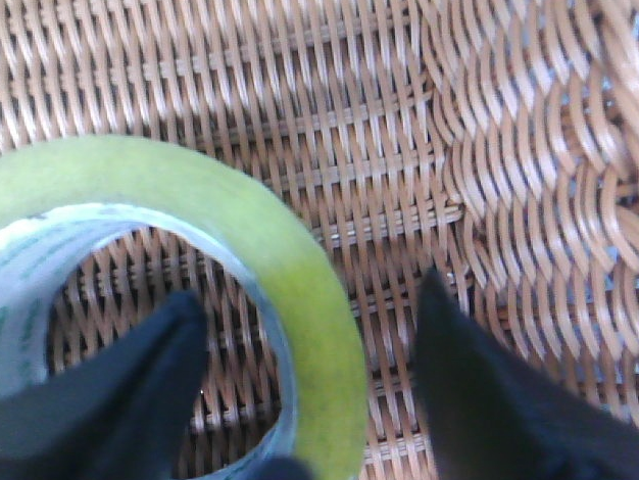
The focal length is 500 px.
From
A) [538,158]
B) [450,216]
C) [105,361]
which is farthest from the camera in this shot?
[450,216]

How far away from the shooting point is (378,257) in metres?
0.158

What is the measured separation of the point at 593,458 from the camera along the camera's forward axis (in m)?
0.065

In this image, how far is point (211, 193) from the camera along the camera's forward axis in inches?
4.22

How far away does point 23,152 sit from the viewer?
11.1 centimetres

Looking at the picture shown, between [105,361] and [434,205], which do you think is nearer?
[105,361]

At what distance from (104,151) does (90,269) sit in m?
0.064

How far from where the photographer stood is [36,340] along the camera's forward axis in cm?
15.7

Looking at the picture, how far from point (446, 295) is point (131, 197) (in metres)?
0.072

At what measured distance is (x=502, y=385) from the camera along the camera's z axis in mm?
83

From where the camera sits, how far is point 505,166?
13.9 cm

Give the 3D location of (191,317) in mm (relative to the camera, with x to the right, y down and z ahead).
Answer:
(-28, 17, 109)

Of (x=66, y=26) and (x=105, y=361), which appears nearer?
(x=105, y=361)

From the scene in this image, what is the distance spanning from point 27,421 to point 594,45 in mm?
129

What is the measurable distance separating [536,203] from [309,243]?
64 mm

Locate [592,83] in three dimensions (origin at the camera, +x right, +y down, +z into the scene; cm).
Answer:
(6.2, -3.6, 11.3)

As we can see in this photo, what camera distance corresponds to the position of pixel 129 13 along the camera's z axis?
0.163 meters

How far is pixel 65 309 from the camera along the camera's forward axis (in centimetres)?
16.1

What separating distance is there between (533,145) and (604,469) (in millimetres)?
89

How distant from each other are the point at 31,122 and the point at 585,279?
17.0 centimetres

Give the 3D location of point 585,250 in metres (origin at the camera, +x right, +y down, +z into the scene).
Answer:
(0.065, 0.003, 0.123)

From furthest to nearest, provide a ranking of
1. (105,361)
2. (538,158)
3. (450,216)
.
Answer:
(450,216), (538,158), (105,361)
